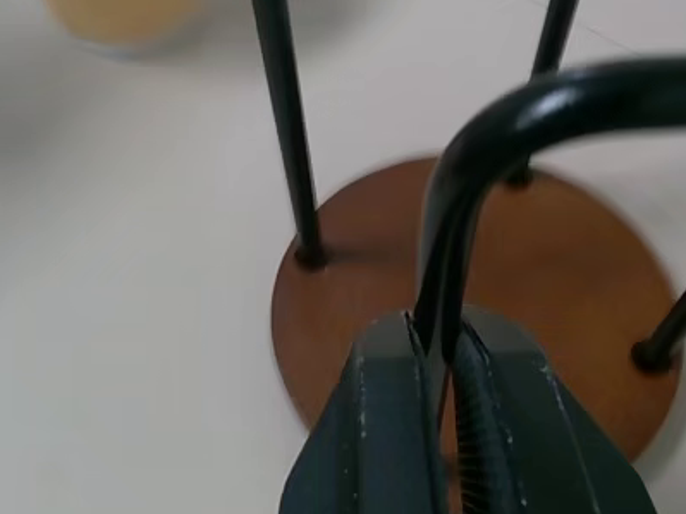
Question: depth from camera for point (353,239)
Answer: 8.0 in

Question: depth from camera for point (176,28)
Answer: 10.3 in

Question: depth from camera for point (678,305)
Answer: 6.2 in

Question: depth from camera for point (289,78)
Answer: 5.4 in

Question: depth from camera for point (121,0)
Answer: 9.4 in

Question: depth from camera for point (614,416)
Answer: 6.8 in

